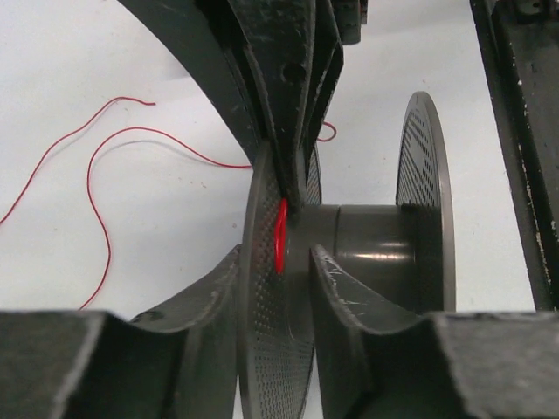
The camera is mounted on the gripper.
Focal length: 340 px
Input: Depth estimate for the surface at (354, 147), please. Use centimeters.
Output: 33.5 centimeters
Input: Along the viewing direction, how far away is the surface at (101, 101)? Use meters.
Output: 0.435 meters
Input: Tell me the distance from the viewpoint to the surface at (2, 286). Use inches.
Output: 15.2 inches
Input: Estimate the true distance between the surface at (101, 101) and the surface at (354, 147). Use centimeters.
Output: 32.8 centimeters
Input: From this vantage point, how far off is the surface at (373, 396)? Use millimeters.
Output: 62 millimeters
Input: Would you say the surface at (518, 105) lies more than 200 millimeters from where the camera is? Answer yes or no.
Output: yes
